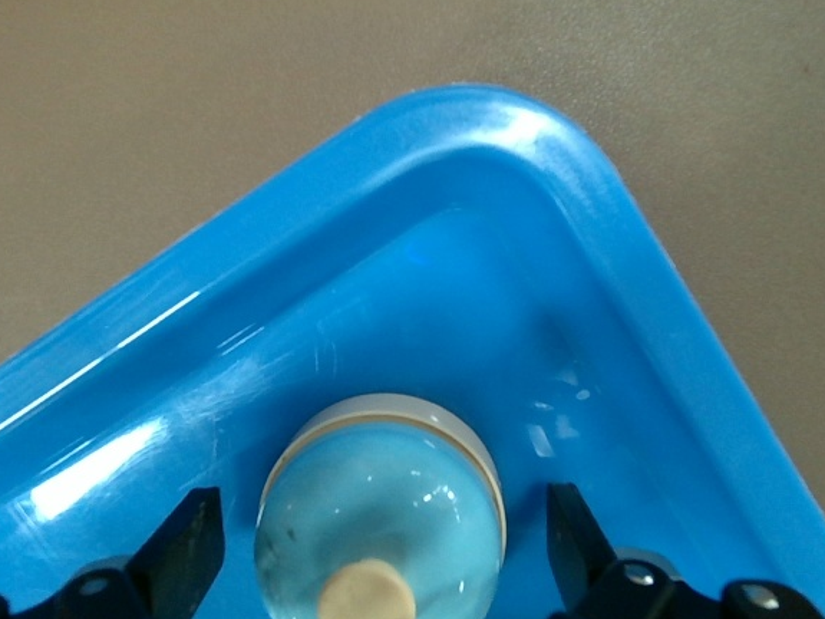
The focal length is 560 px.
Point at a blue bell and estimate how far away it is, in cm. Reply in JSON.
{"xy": [382, 520], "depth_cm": 12.1}
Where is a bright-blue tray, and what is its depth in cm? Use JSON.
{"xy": [533, 141], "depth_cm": 11.3}
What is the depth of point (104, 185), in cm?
15.3
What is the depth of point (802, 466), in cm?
15.1
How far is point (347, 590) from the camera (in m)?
0.116
